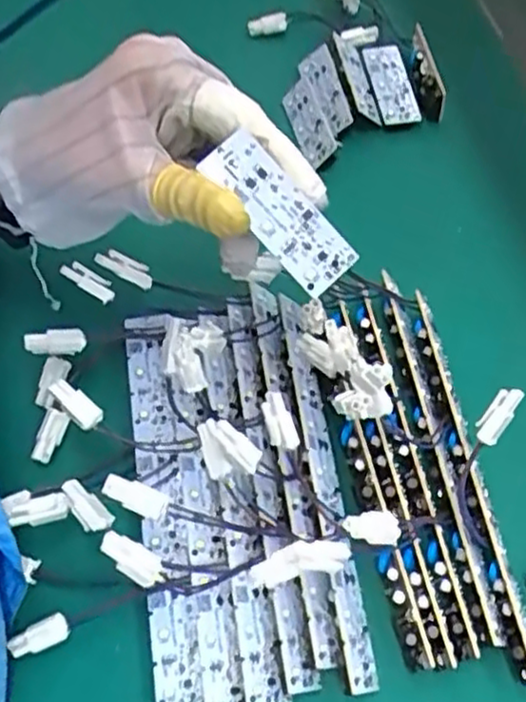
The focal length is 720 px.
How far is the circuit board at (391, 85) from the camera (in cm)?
47.2
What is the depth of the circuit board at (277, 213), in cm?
26.9
